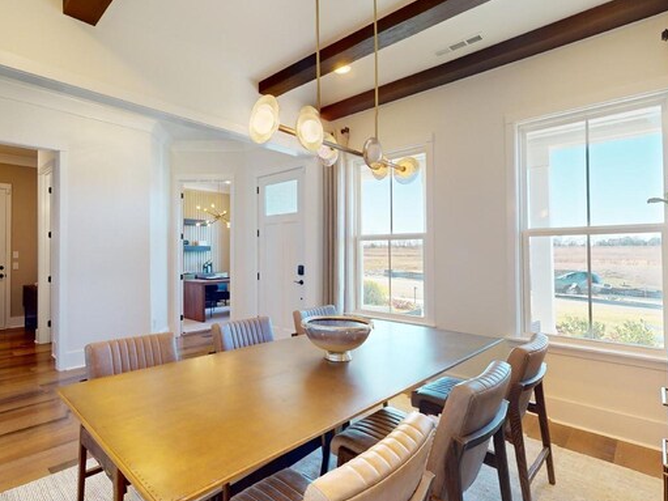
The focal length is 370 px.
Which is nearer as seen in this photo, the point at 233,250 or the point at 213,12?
the point at 213,12

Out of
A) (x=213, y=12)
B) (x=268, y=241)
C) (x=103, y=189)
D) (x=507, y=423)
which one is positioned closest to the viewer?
(x=507, y=423)

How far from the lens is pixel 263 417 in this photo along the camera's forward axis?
49.6 inches

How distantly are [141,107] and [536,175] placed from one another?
11.0 ft

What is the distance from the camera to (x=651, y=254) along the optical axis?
2.71 meters

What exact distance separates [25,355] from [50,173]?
2.30 metres

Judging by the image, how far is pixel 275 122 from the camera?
187 cm

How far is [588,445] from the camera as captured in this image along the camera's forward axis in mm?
2635

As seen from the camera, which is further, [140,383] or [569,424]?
[569,424]

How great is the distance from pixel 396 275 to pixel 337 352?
2362 millimetres

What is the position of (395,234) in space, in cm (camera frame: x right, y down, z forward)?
(69, -18, 415)

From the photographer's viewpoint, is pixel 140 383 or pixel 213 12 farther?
pixel 213 12

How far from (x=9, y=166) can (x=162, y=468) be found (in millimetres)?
7542

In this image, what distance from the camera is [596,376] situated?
2830 millimetres

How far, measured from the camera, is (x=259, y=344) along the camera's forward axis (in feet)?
7.48

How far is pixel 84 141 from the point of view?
4.33m

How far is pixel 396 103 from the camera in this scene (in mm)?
4032

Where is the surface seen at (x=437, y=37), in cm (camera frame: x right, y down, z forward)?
(87, -179, 308)

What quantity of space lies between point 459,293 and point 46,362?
4.73 m

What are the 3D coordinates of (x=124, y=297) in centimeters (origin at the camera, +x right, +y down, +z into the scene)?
(-261, 58, 460)

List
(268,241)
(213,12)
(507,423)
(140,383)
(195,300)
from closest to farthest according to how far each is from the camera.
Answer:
1. (140,383)
2. (507,423)
3. (213,12)
4. (268,241)
5. (195,300)

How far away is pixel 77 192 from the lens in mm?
4259

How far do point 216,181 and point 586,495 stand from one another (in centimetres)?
559
